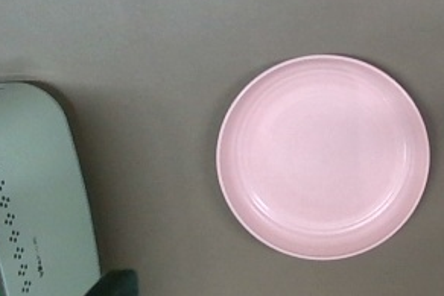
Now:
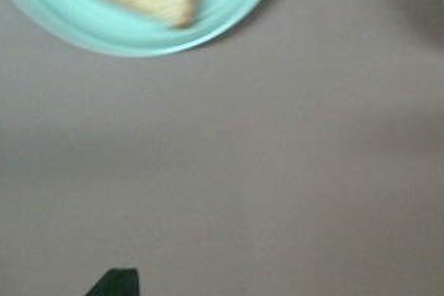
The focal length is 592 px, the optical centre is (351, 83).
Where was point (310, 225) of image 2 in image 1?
[409, 62]
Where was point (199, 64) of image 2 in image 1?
out of view
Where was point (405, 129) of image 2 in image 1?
out of view
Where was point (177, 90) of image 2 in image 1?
out of view
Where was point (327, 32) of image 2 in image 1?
out of view
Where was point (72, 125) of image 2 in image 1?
out of view
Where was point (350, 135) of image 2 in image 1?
out of view
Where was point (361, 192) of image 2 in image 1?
out of view
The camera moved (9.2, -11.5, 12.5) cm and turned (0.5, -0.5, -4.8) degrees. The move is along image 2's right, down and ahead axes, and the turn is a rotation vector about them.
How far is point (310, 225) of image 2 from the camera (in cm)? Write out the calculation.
Same point in image 1: (409, 62)
Lens distortion: small
Corrected for the turn = (409, 62) rotated by (-0.5, 0.5, 4.8) degrees = (416, 72)
Shift in y = 72 - 225 = -153 px
Pixels from centre = 72 - 83 = -11 px
Depth = (focal length × move down - pixels from centre × move ahead) / shift = (592 × (-11.5) - (-11) × 12.5) / (-153) = (-6808 - (-137.5)) / (-153) = -6670.5 / (-153) = 43.6 cm
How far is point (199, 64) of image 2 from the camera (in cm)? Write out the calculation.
Same point in image 1: out of view, so can't triangulate
Estimated depth ≈ 41.5 cm
